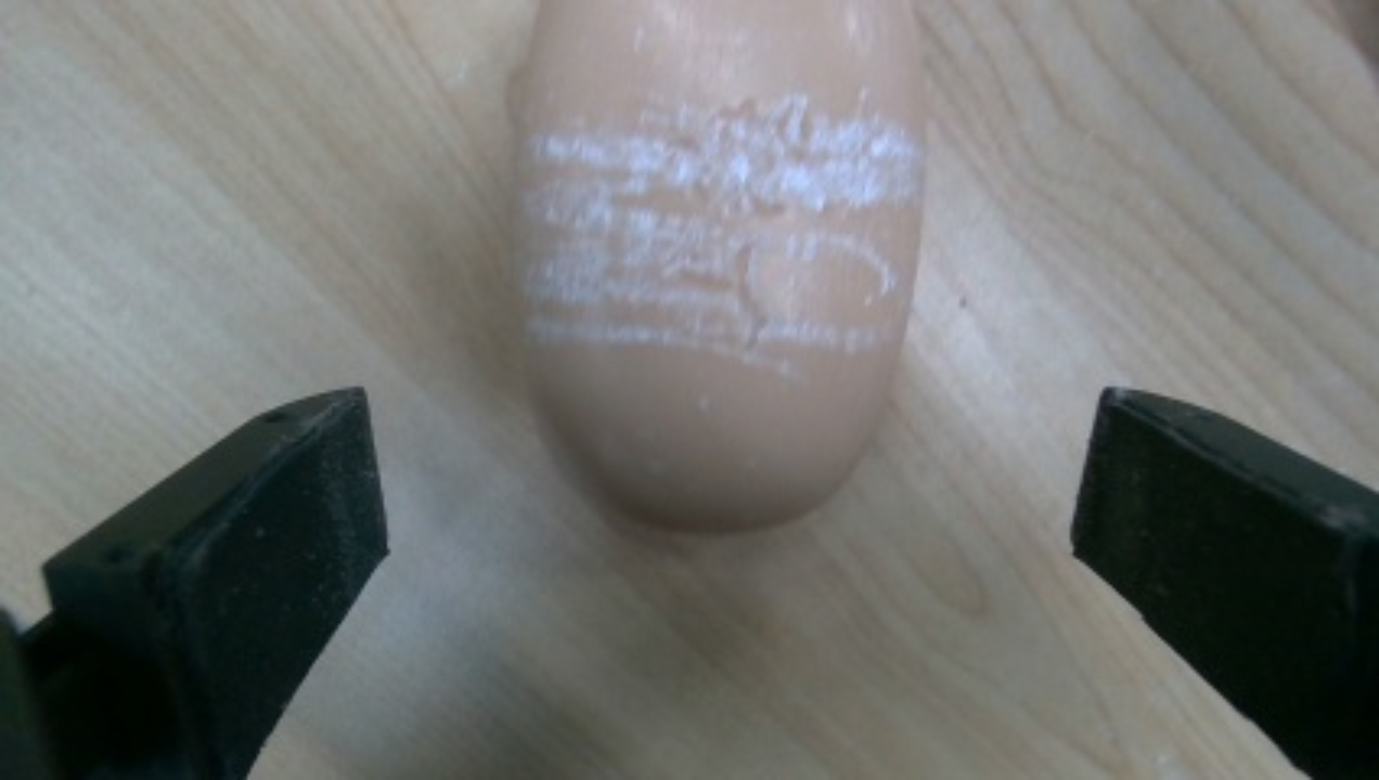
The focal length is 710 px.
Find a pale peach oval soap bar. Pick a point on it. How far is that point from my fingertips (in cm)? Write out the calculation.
Where the fingertips would meet: pixel (743, 443), depth ≈ 11.2 cm
Pale peach oval soap bar: pixel (726, 264), depth ≈ 9.1 cm
Ahead = object depth - fingertip depth = 9.1 - 11.2 = -2.1 cm
Right of the fingertips ≈ -0.4 cm
Down from the fingertips ≈ -2.5 cm
Distance = √(ahead² + right² + down²) = √((-2.1)² + (-0.4)² + (-2.5)²) = 3.3 cm
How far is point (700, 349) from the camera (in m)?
0.093
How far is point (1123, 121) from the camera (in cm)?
11.7
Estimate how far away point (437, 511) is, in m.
0.123
